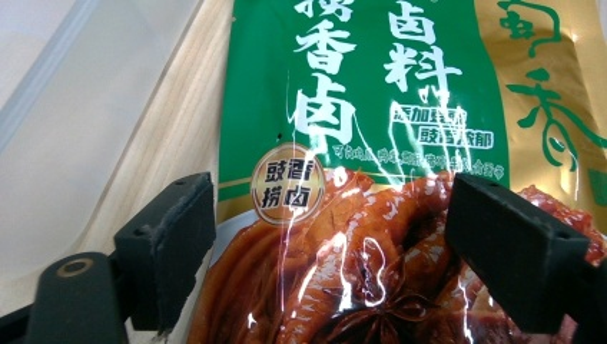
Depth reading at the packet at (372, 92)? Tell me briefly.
Around 10.8 cm.
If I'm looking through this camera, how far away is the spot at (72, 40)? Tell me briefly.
Somewhere near 12.4 cm.
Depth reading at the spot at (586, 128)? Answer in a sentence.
I'd say 11.1 cm.
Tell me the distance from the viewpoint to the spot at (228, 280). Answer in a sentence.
It's about 9.0 cm away.
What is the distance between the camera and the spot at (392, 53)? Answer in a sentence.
The spot at (392, 53) sits about 11.6 cm away.
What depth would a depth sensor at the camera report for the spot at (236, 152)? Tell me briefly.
Roughly 10.7 cm from the viewpoint.
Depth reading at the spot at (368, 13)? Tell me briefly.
Somewhere near 12.5 cm.
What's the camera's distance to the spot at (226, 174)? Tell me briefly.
10.5 cm or so.
